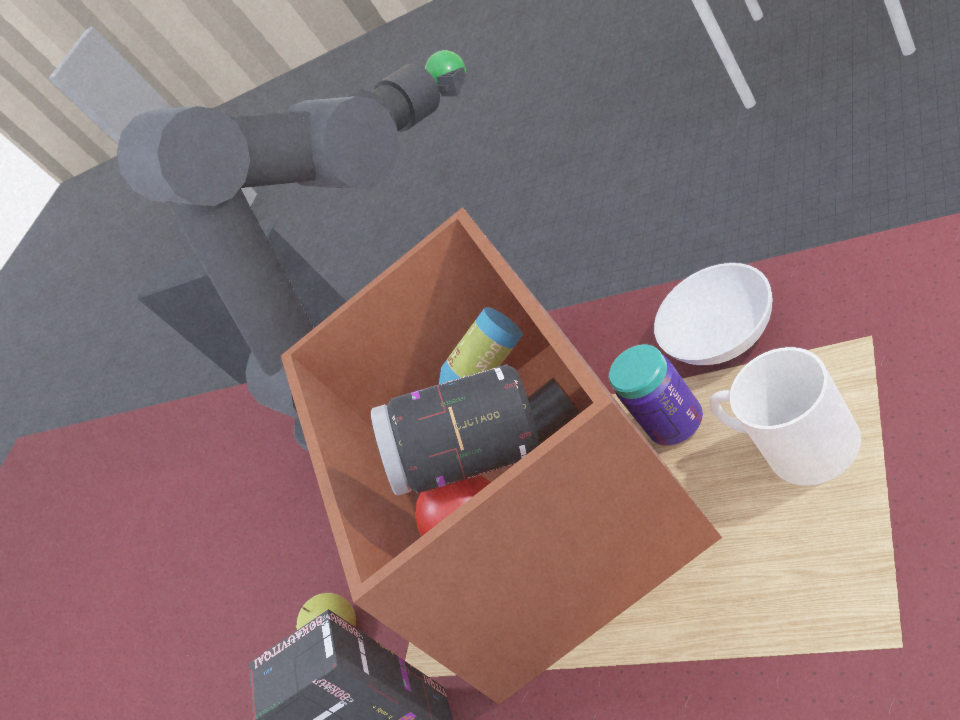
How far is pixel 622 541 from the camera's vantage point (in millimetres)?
828

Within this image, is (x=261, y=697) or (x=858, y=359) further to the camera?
(x=858, y=359)

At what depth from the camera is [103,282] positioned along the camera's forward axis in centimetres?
425.0

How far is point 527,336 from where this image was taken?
3.755 ft

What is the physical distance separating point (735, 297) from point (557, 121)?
1.996 meters

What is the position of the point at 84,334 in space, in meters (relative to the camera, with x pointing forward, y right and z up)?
(4.003, -1.655, 0.107)

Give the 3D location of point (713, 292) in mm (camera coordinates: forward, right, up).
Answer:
(1042, 254, 74)

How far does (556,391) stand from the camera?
3.399 ft

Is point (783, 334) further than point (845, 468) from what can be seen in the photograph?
Yes

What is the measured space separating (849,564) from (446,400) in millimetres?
360

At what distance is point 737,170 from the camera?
7.565ft

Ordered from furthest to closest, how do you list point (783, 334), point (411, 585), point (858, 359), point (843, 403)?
point (783, 334)
point (858, 359)
point (843, 403)
point (411, 585)

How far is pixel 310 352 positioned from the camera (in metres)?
1.060

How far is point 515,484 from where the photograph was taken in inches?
29.56

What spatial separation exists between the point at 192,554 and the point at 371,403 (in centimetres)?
39.9

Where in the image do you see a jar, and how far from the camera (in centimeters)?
[455, 430], 80.1 centimeters

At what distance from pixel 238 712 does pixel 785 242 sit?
151.0 centimetres

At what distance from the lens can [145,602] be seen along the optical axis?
4.310 feet
